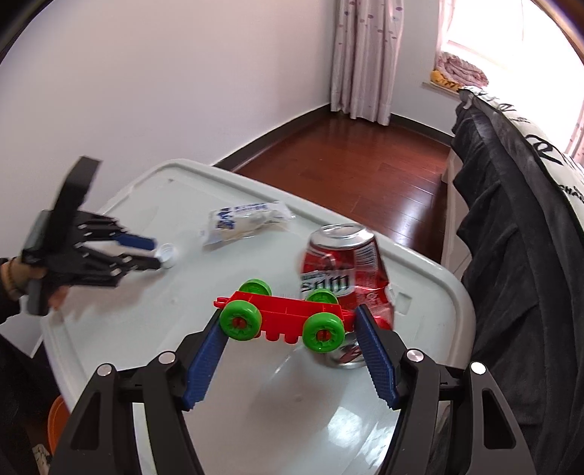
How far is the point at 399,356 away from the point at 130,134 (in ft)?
2.736

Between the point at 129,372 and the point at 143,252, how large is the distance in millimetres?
267

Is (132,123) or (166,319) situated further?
(132,123)

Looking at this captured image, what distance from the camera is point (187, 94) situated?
67.5 cm

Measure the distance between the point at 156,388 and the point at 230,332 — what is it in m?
0.047

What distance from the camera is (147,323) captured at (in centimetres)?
22.3

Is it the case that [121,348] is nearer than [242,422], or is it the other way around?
[242,422]

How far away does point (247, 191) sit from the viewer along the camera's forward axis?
0.374m

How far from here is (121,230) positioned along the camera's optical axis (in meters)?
0.240

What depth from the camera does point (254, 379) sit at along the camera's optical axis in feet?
0.625

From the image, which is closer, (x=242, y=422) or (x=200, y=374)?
(x=200, y=374)

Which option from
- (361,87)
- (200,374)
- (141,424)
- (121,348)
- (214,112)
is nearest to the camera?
(200,374)

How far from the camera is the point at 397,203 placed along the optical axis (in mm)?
941

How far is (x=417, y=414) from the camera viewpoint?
4.2 centimetres

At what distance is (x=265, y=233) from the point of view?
31.4 centimetres

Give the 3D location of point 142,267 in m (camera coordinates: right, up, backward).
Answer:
(-0.172, -0.032, -0.227)

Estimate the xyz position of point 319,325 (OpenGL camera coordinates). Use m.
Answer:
(0.012, -0.038, -0.095)

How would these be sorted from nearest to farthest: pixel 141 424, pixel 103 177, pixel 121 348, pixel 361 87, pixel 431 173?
1. pixel 141 424
2. pixel 121 348
3. pixel 103 177
4. pixel 431 173
5. pixel 361 87

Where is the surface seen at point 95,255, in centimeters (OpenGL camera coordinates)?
(-20.3, -1.4, -17.7)

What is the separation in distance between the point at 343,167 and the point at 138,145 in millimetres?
922

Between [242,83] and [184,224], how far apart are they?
867 mm

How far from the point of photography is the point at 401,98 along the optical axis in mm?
1427

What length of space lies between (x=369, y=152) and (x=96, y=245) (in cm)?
133.9
